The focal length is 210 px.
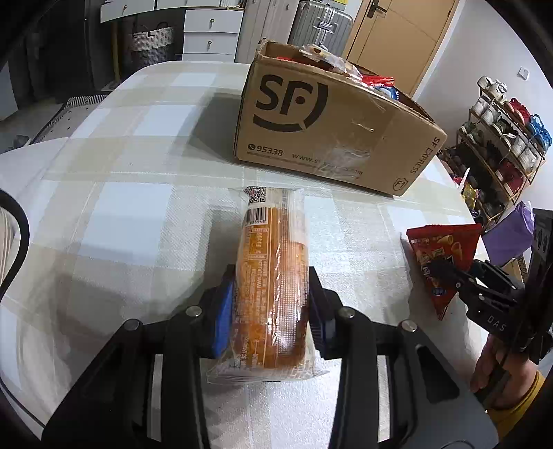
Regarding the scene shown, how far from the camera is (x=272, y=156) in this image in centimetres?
17.6

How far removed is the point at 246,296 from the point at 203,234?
0.06 m

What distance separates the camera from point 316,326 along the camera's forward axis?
0.08m

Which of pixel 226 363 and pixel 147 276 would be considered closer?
pixel 226 363

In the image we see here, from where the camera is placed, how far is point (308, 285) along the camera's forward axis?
10.2 cm

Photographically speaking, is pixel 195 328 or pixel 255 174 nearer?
pixel 195 328

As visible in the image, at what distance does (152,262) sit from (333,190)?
0.16m

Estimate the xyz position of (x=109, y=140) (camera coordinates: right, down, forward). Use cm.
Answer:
(-16.9, -8.1, 16.6)

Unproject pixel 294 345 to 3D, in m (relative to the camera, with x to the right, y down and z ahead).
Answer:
(0.011, 0.057, 0.083)

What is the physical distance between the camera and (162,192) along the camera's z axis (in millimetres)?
147

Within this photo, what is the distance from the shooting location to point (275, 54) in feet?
0.68

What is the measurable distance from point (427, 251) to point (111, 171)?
0.976ft

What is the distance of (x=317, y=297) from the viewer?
0.09m

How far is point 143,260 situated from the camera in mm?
115

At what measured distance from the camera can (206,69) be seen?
325 mm

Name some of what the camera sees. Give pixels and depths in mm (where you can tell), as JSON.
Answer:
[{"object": "box", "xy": [332, 128]}, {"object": "tablecloth", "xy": [131, 213], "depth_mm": 130}, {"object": "bread pack", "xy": [272, 283], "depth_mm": 94}]

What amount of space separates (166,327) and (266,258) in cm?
5.5

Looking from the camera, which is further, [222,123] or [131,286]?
[222,123]
